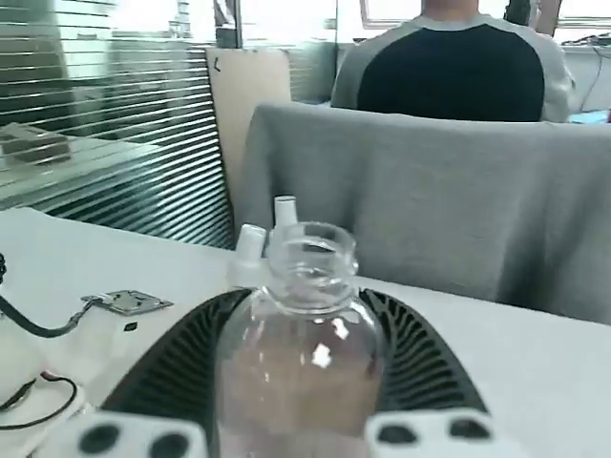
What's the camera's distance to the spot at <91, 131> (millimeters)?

approx. 1056 millimeters

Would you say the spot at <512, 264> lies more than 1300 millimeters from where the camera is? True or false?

false

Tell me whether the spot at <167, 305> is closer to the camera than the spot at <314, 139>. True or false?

true

